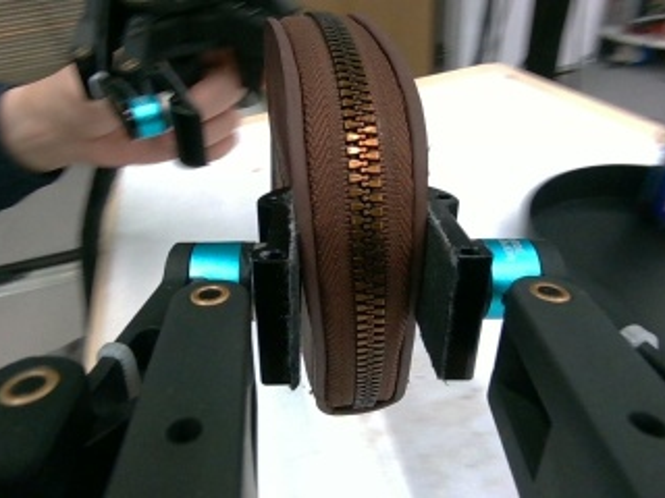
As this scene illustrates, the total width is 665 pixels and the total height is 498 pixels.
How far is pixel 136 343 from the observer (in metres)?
0.074

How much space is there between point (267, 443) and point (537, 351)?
0.194 meters

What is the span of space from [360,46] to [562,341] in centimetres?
7.2

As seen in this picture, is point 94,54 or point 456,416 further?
point 456,416

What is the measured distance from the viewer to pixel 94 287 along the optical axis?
34.9 cm

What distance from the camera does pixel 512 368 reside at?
0.079m

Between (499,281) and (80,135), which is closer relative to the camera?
(499,281)

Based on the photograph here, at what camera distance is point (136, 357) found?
2.88 inches

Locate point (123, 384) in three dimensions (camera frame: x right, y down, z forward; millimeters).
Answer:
(-32, 21, 69)

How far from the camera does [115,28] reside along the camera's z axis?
0.654ft

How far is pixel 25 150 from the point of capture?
0.984 feet

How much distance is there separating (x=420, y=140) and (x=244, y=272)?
0.045m

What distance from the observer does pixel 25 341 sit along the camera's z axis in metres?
1.251

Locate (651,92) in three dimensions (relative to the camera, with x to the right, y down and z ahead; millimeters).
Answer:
(1450, -715, 2087)

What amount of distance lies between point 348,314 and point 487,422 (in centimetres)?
16.4

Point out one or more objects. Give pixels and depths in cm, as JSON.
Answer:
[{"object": "round brown zippered leather pouch", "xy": [346, 208], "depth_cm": 9.2}]

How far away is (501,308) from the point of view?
0.089 meters

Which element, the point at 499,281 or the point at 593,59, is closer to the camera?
the point at 499,281
